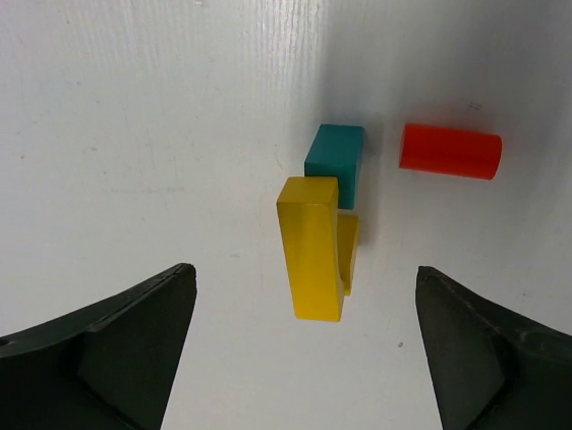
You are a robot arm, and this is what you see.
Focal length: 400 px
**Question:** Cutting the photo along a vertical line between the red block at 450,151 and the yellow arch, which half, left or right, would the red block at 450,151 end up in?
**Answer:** Right

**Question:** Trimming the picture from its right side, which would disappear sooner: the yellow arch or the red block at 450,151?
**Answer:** The red block

